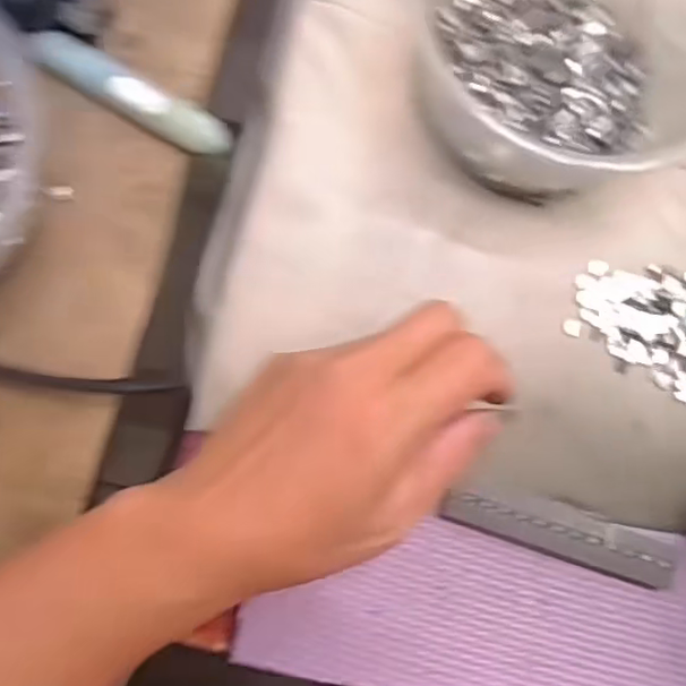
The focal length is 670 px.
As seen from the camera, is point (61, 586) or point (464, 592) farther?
point (464, 592)

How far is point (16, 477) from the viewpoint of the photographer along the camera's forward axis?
24.1 centimetres

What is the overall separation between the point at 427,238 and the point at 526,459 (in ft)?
0.338

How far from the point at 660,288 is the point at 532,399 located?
0.249 ft

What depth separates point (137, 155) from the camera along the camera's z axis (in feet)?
0.866

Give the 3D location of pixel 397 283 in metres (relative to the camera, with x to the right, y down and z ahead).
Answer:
(0.023, -0.025, 0.292)

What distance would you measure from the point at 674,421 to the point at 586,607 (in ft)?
0.290

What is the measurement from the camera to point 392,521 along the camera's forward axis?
0.698ft

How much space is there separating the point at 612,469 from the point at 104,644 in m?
0.210

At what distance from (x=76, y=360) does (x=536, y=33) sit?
0.775 ft

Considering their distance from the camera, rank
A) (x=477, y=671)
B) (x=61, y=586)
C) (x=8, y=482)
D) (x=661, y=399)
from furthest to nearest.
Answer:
(x=661, y=399) > (x=477, y=671) > (x=8, y=482) > (x=61, y=586)

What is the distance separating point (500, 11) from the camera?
310 millimetres

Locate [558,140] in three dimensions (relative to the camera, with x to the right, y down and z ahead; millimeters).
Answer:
(91, -84, 295)

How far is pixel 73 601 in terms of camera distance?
0.202 meters

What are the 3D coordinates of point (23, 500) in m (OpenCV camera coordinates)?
(-0.117, 0.058, 0.239)

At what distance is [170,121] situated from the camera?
0.259m

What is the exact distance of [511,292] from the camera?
295 mm

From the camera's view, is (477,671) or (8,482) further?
(477,671)

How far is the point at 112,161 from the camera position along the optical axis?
262 millimetres

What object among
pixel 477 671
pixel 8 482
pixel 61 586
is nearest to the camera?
pixel 61 586

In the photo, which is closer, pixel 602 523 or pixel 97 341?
pixel 97 341

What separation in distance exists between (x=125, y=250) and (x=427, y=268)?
0.125 m

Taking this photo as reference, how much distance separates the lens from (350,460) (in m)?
0.200
